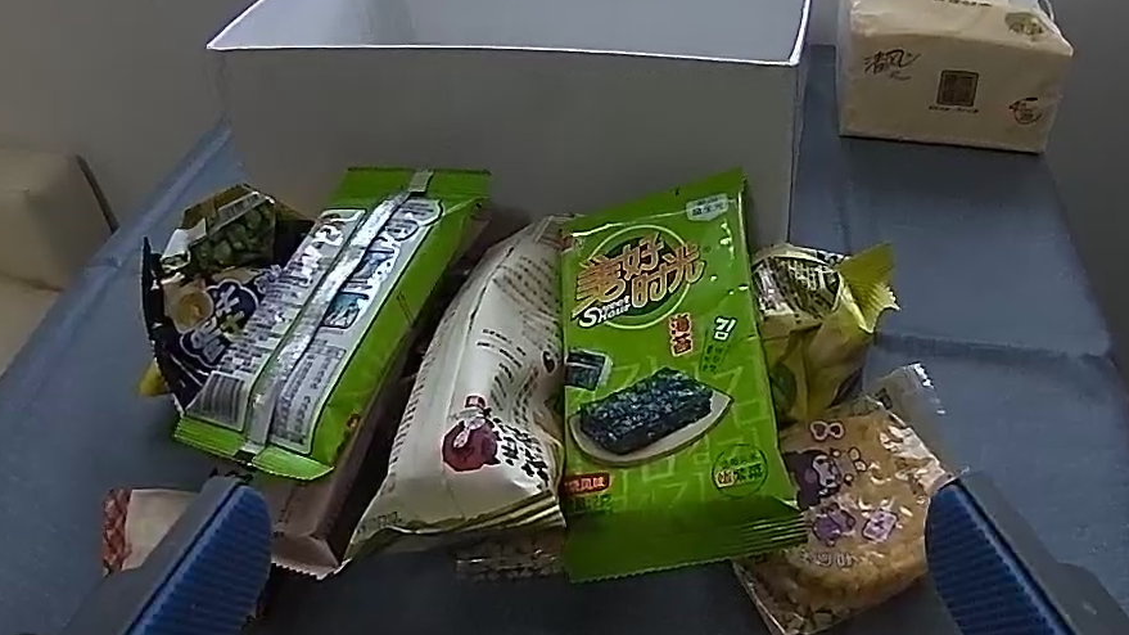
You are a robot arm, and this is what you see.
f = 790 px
Q: Estimate the real-world distance between the bright green seaweed snack bag located at (669,386) and the white paper-look pouch located at (477,399). In cm, please. A rough figure will do.
A: 7 cm
Q: Let me know the depth of the white paper-look pouch. In cm, please. A rough figure will do.
A: 23 cm
Q: I need the width of the bright green seaweed snack bag. In cm, please. A rough figure will do.
A: 7 cm
Q: How far away from the viewer does the bright green seaweed snack bag sit (cm)? A rough figure will do.
A: 26 cm
Q: Looking at this photo, what's the depth of the yellow tissue pack (cm)? A rough figure will do.
A: 40 cm
